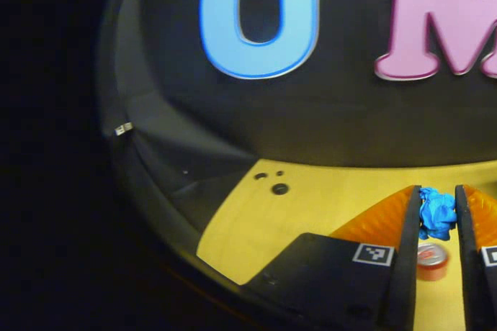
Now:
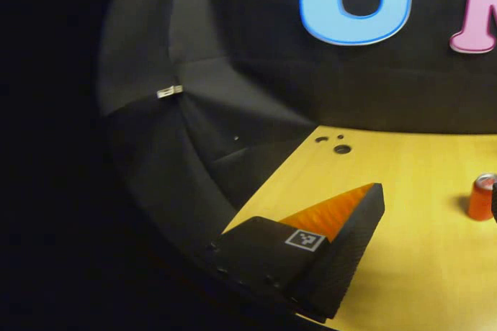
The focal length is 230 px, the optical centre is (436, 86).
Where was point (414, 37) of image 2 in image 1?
[333, 63]
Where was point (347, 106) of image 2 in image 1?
[278, 144]
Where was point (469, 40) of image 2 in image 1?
[402, 64]
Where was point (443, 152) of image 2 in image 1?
[387, 196]
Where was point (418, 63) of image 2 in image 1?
[341, 95]
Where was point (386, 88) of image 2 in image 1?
[312, 125]
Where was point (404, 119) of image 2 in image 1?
[341, 157]
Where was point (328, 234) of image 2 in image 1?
on the gripper
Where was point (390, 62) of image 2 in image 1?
[308, 95]
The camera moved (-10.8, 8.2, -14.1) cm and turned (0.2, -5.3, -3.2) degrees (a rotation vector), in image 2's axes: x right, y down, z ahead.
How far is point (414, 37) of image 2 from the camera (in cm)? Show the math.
In image 1: (333, 63)
Lens distortion: too large to triangulate
Depth by eye ≈ 57.5 cm
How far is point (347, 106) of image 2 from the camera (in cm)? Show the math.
In image 1: (278, 144)
Lens distortion: too large to triangulate
Depth by eye ≈ 66.3 cm
